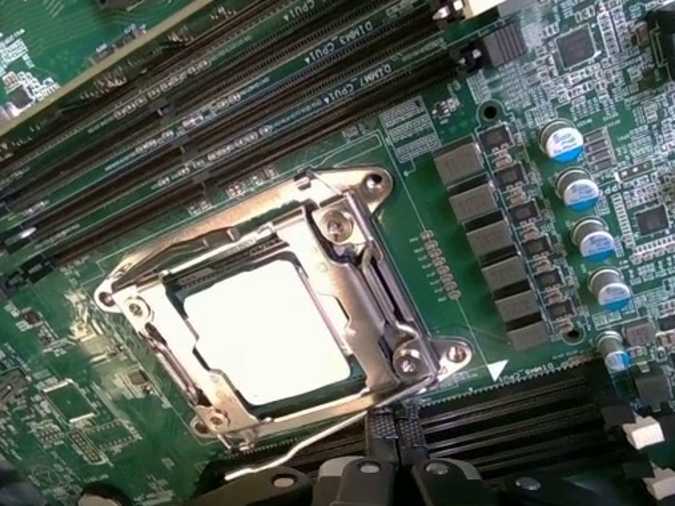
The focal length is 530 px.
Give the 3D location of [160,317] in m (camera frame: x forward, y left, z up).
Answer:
(0.159, 0.053, -0.020)

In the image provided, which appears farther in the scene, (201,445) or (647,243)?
(201,445)

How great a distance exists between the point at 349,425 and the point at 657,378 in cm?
9.2

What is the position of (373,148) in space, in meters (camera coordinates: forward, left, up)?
(0.132, -0.009, 0.026)

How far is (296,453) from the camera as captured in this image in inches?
7.06

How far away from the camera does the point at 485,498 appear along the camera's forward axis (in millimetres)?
92

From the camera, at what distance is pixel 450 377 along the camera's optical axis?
0.516 ft

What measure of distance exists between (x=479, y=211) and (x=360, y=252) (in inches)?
1.35

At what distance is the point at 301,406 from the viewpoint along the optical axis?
167 mm

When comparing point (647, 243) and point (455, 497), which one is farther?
point (647, 243)

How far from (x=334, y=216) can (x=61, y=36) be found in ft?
0.271

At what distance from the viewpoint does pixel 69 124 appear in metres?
0.141

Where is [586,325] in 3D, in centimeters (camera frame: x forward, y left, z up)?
(14.2, -6.9, -2.0)

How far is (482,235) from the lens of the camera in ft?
0.422

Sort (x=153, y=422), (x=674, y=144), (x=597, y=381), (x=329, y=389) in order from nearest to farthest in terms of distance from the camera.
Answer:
(x=674, y=144), (x=597, y=381), (x=329, y=389), (x=153, y=422)

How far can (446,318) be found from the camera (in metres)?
0.149

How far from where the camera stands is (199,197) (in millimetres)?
145

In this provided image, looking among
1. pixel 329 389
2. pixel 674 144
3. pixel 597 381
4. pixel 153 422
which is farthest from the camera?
pixel 153 422

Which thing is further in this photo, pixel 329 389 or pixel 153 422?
pixel 153 422

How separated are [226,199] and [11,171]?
0.062 metres

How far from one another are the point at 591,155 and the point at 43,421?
0.687ft

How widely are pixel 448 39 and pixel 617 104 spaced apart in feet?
0.135

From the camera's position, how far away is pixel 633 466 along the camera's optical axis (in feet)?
0.445
